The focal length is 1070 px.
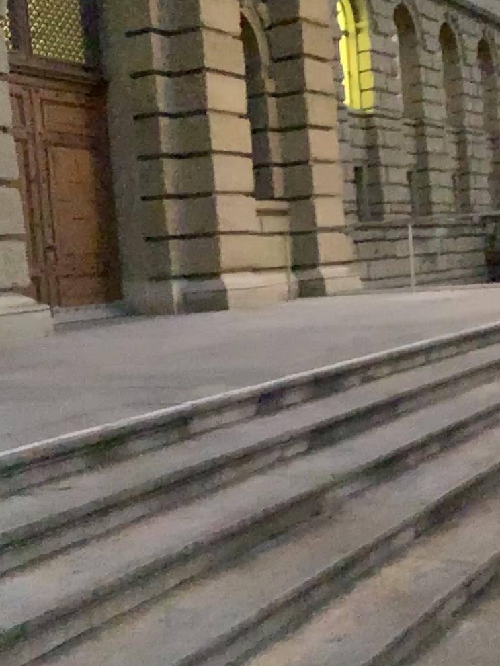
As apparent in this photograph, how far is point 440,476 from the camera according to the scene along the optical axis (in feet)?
14.5

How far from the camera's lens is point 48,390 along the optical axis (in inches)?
187

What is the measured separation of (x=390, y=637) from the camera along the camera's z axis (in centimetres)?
336

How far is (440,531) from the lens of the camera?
4204 millimetres

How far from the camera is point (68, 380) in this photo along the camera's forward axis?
4.94 m

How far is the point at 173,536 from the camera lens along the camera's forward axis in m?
3.50

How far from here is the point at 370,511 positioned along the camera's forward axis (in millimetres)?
4057

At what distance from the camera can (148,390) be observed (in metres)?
4.71
